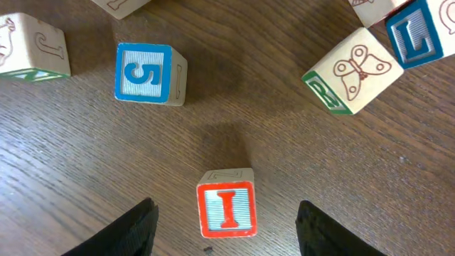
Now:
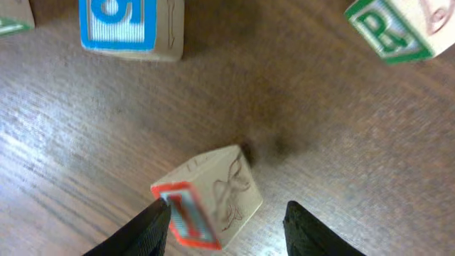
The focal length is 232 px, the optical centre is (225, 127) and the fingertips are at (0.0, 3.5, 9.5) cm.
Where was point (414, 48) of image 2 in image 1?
[342, 107]
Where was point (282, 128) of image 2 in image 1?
[259, 158]
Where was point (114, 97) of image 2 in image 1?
[128, 131]
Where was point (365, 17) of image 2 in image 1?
[313, 83]
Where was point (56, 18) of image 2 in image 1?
[89, 70]
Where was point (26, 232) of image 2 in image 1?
[39, 245]
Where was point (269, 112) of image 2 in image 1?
[249, 146]
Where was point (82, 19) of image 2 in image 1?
[117, 80]
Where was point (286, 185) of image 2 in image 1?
[263, 204]
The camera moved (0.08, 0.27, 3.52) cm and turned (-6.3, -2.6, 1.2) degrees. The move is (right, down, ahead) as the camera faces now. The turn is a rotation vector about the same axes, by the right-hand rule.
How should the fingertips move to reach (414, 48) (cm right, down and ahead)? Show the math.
Match in image 1: (342, 107)
Lens distortion: small
Without the rotation = (342, 107) rotated by (6.3, 2.6, -1.2) degrees = (357, 77)
Parallax in x = 357 - 414 = -57 px
Pixels from centre = 357 - 225 = 132 px
Depth = (focal length · move right - pixels from centre · move ahead) / parallax = (232 · 0.08 - 132 · 3.52) / (-57) = (18.56 - 464.64) / (-57) = -446.08 / (-57) = 7.8 cm
Right of the camera = (x - centre x) · depth / focal length = (414 - 225) · 7.8 / 232 = 6.4 cm
Down from the camera = (y - centre y) · depth / focal length = (48 - 127) · 7.8 / 232 = -2.7 cm
From the fingertips = (right, down, depth) - fingertips = (6.4, -2.7, 7.8) - (0.0, 3.5, 9.5) = (6.4, -6.2, -1.7) cm
If I closed now, would that point be between the fingertips? no
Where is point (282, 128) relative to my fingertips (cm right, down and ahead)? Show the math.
Match in image 1: (259, 158)
Lens distortion: small
Without the rotation = (259, 158) rotated by (6.3, 2.6, -1.2) degrees = (270, 132)
Parallax in x = 270 - 282 = -12 px
Pixels from centre = 270 - 225 = 45 px
Depth = (focal length · move right - pixels from centre · move ahead) / parallax = (232 · 0.08 - 45 · 3.52) / (-12) = (18.56 - 158.4) / (-12) = -139.84 / (-12) = 11.7 cm
Right of the camera = (x - centre x) · depth / focal length = (282 - 225) · 11.7 / 232 = 2.9 cm
Down from the camera = (y - centre y) · depth / focal length = (128 - 127) · 11.7 / 232 = 0.1 cm
From the fingertips = (right, down, depth) - fingertips = (2.9, 0.1, 11.7) - (0.0, 3.5, 9.5) = (2.9, -3.4, 2.2) cm
If I closed now, would that point be between the fingertips? no
